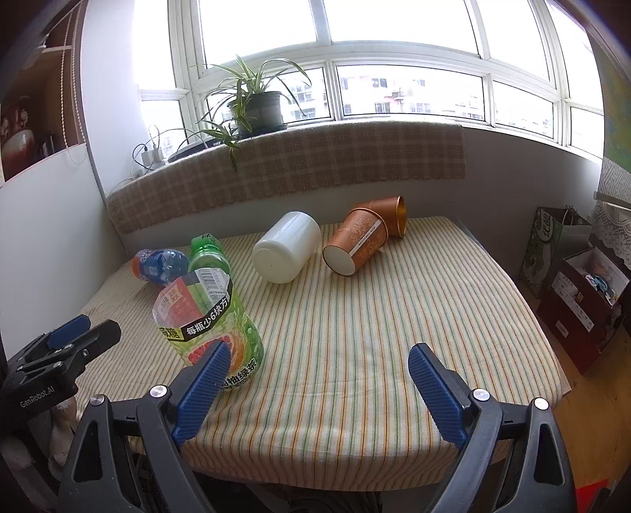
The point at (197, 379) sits 0.078 metres from the camera.
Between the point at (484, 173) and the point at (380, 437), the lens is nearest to the point at (380, 437).
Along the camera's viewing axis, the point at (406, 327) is 0.248 metres out.
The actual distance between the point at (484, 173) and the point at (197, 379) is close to 0.627 metres.
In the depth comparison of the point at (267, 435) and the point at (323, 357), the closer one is the point at (267, 435).
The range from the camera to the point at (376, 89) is 0.945 metres.
